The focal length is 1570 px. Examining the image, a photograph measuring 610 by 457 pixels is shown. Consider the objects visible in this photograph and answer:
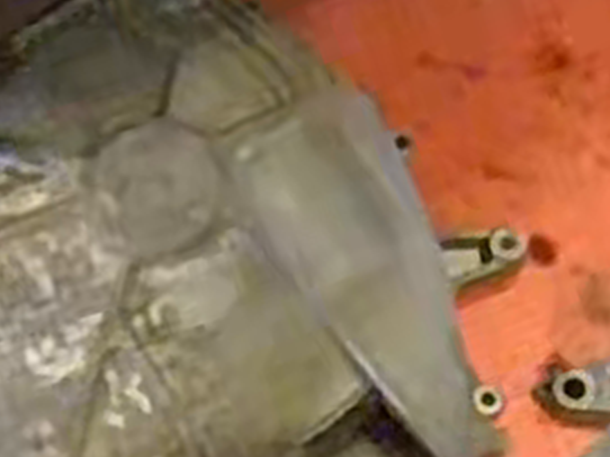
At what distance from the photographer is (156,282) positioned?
0.553 m

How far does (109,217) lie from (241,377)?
0.240ft

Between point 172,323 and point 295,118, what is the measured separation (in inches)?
3.49

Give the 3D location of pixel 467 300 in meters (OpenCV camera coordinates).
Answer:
(0.066, 0.029, 0.642)

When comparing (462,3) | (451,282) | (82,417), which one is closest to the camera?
(82,417)

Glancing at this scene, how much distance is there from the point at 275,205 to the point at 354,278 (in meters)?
0.038

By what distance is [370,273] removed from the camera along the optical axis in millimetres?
570

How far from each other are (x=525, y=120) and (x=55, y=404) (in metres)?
0.252

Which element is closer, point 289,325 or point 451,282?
point 289,325

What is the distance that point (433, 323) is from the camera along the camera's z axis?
591 millimetres

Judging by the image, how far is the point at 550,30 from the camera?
706 mm

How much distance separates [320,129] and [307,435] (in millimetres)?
112

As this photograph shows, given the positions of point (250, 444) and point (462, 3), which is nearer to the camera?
point (250, 444)

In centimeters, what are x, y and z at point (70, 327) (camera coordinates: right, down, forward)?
(-8.3, 3.5, 55.6)

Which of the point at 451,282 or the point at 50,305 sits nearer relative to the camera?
the point at 50,305

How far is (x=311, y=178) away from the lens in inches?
22.48

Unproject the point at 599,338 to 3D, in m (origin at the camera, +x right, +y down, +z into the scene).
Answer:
(0.121, 0.045, 0.640)

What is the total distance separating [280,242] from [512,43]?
0.193 meters

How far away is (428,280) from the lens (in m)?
0.598

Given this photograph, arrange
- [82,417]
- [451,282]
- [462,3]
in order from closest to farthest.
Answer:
[82,417]
[451,282]
[462,3]

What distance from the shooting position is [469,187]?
672 mm

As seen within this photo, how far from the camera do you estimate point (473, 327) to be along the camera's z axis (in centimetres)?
63.8

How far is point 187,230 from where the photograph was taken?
55.8cm
